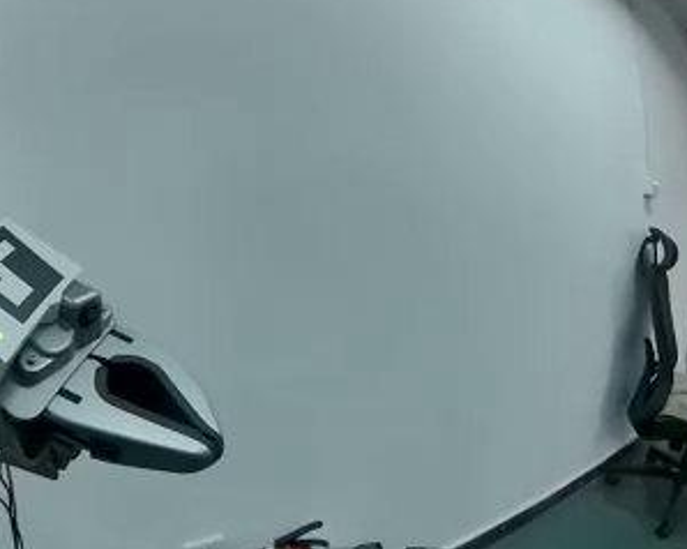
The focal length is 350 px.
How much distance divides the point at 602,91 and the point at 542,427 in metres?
1.201

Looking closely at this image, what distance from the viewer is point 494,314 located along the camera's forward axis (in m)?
0.841

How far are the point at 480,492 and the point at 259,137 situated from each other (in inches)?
42.70

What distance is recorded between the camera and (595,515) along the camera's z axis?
0.933 meters

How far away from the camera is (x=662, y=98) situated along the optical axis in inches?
48.71

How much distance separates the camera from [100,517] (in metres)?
0.492

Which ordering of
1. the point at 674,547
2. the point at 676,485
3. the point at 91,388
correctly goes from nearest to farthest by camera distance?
the point at 91,388 → the point at 674,547 → the point at 676,485

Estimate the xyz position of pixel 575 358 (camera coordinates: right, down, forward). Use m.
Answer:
(0.786, 0.251, 1.002)

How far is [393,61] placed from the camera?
2.350 feet

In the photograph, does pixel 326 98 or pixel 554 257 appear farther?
pixel 554 257

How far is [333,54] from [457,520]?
1229 mm

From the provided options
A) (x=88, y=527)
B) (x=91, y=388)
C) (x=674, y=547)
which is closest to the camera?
(x=91, y=388)

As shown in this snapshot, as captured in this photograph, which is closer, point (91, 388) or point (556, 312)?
point (91, 388)

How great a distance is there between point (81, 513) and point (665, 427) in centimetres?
174.1

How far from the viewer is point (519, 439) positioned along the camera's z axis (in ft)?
2.998

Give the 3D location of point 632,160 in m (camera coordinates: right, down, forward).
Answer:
(1.072, -0.511, 1.103)

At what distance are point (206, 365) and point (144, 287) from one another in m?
0.169

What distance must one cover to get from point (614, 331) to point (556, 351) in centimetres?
40.2

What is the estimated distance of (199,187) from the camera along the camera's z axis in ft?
1.928

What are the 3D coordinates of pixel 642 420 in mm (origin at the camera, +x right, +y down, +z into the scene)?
(1145, 495, 959)

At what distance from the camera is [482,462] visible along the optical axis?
2.800 feet

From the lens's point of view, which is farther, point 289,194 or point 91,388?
point 289,194

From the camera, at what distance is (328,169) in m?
0.672
